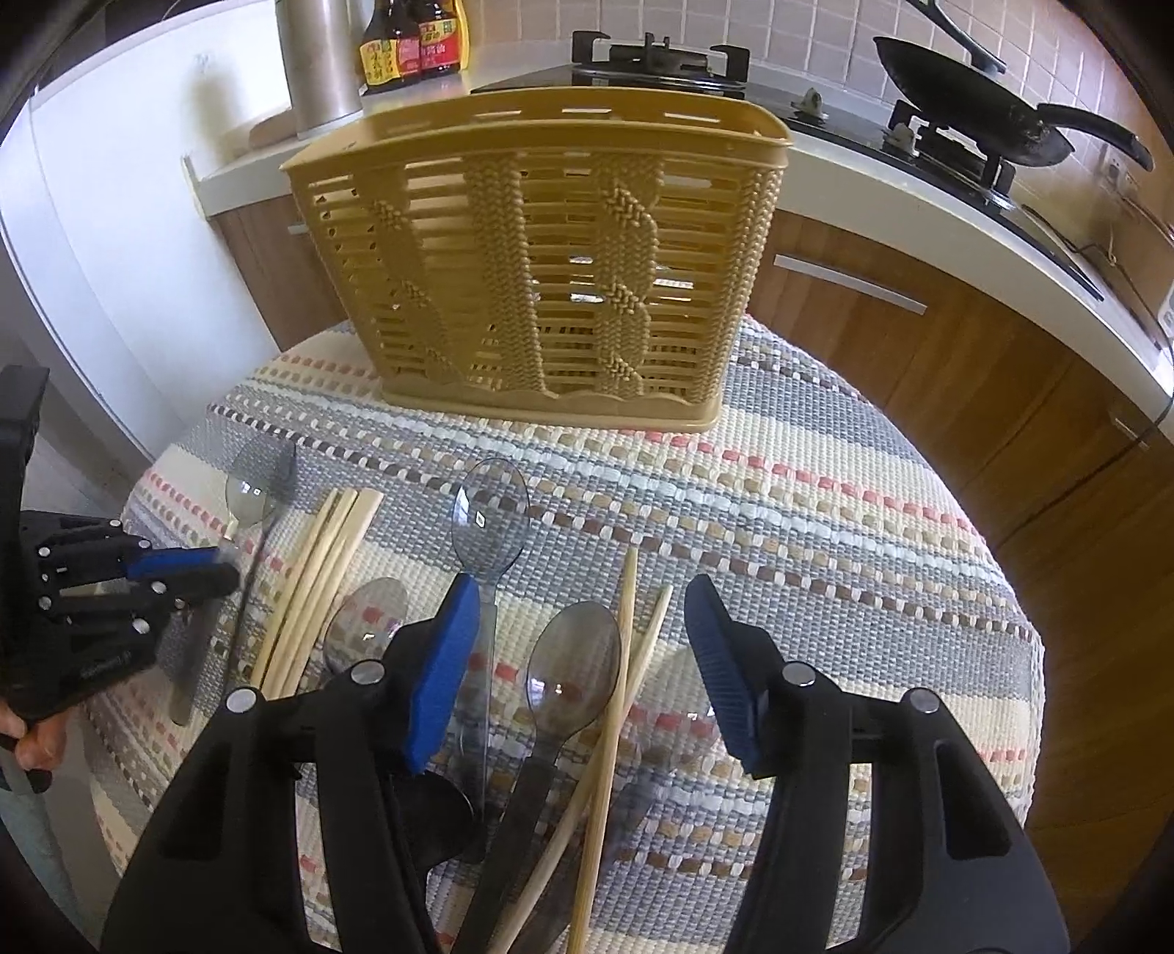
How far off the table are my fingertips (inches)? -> 1.8 in.
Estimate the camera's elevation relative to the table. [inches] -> 6.9 in.
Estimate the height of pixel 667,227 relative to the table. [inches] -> 4.2 in.
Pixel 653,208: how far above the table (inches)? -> 4.4 in.
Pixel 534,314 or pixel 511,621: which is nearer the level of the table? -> Pixel 511,621.
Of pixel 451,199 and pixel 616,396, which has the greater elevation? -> Pixel 451,199.
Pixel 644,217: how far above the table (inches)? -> 4.3 in.
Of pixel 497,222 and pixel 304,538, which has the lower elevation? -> Pixel 304,538.
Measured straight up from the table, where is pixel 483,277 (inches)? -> 3.3 in.
